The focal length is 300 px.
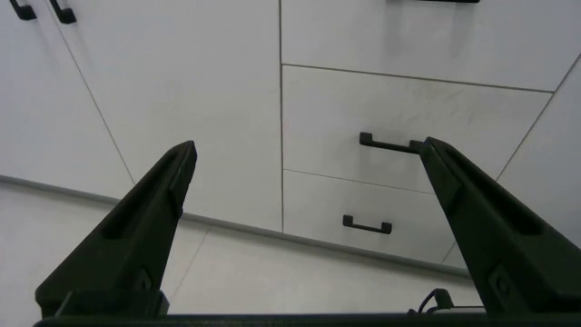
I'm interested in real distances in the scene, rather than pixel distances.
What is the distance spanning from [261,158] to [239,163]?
5.4 cm

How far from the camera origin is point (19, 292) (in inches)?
28.64

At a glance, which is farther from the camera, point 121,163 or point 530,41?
point 121,163

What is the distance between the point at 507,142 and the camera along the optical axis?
43.6cm

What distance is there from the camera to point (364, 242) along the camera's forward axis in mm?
667

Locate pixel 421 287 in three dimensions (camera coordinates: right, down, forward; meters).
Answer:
(0.319, 0.284, 0.721)

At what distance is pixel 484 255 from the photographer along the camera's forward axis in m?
0.09

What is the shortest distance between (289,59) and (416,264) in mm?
603

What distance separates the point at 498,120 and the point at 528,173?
11.7 cm

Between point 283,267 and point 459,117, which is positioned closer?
point 459,117

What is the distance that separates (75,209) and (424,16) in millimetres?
1010

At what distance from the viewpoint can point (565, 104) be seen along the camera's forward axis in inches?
15.19

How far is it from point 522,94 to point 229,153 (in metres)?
0.47

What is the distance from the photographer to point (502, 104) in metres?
0.40

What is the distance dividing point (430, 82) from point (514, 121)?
13.2cm

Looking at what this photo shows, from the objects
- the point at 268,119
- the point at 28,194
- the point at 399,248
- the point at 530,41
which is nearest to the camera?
the point at 530,41

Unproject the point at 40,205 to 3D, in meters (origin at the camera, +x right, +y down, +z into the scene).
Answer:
(-0.760, 0.107, 0.899)

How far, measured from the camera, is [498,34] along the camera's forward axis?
351mm

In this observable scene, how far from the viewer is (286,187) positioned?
608 millimetres

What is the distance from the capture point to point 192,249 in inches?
31.23

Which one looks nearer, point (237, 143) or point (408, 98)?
point (408, 98)

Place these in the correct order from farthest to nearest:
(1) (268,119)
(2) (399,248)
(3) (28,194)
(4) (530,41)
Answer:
(3) (28,194) → (2) (399,248) → (1) (268,119) → (4) (530,41)

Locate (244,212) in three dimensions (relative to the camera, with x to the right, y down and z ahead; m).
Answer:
(-0.106, 0.098, 0.694)
